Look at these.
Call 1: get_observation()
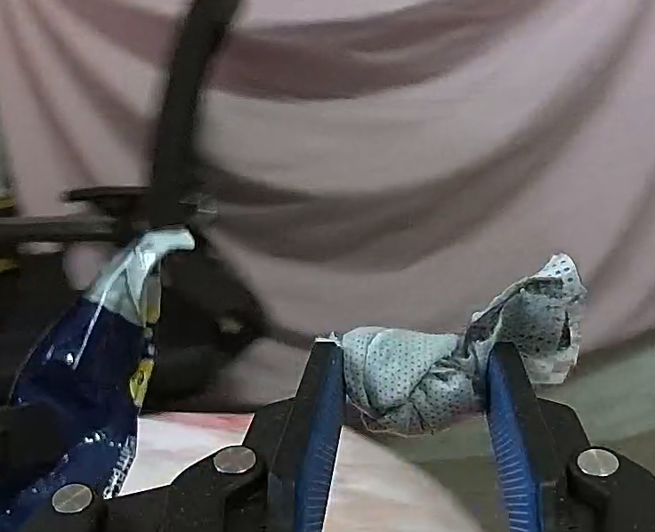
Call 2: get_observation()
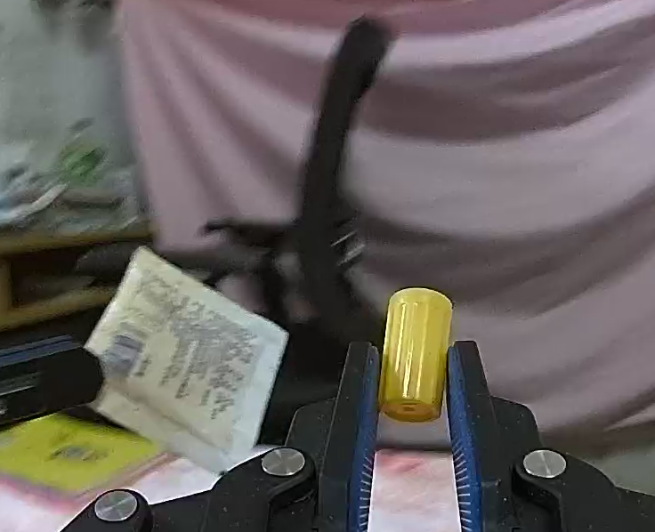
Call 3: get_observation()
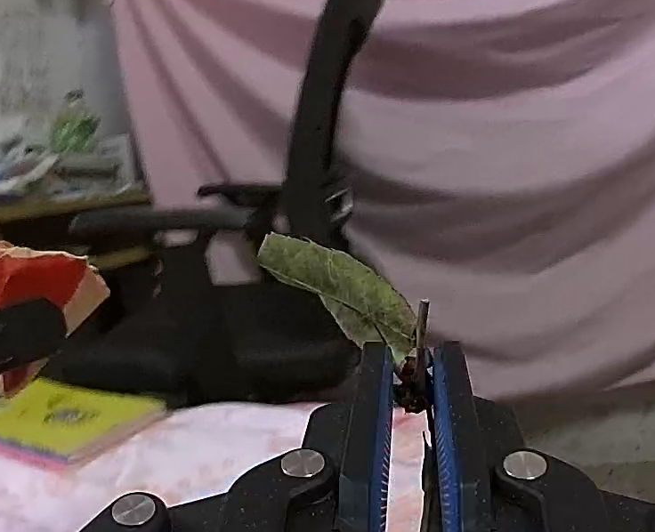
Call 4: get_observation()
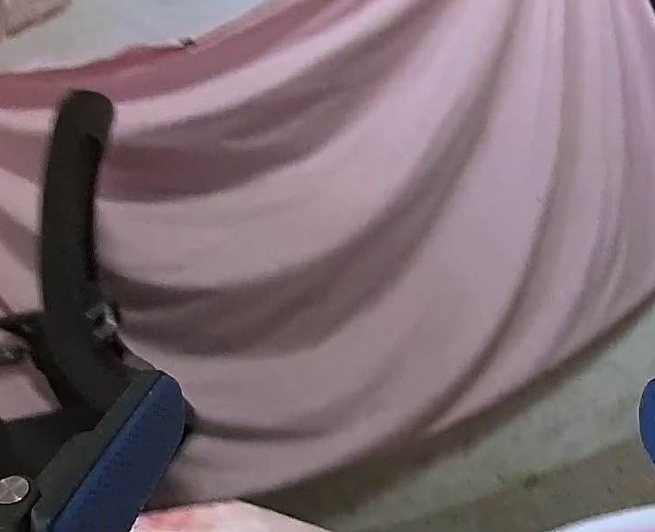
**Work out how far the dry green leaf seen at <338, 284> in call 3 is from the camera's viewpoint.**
Approximately 0.14 meters.

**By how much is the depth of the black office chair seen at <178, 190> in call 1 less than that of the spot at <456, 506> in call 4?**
0.50 meters.

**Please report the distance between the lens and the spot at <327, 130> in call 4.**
Approximately 1.08 meters.

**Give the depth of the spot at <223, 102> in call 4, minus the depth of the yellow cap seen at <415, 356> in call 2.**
0.92 meters.

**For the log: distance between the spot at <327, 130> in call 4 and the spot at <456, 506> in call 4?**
Approximately 0.89 meters.

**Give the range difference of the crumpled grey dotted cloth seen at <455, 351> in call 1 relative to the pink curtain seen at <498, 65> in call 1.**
Approximately -0.88 meters.

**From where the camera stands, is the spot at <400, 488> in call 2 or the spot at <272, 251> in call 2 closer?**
The spot at <400, 488> in call 2.

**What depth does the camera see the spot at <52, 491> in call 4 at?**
Approximately 0.08 meters.

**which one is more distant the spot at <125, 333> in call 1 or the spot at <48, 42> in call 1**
The spot at <48, 42> in call 1.

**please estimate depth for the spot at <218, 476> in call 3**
Approximately 0.38 meters.

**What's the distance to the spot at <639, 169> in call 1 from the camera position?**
Approximately 0.95 meters.

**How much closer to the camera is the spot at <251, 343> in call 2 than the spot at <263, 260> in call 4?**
0.86 meters.

